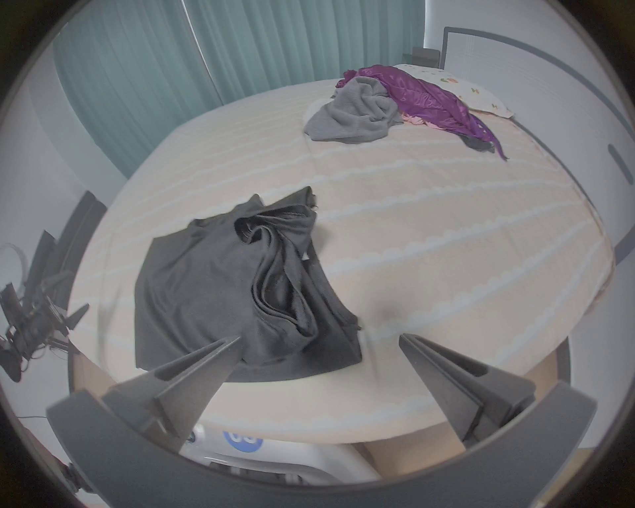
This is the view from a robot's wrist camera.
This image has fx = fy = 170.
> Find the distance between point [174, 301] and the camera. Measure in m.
0.180
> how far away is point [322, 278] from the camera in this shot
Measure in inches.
7.2
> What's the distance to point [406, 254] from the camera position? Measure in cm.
18.4
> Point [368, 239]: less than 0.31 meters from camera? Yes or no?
Yes
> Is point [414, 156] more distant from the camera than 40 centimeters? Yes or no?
No
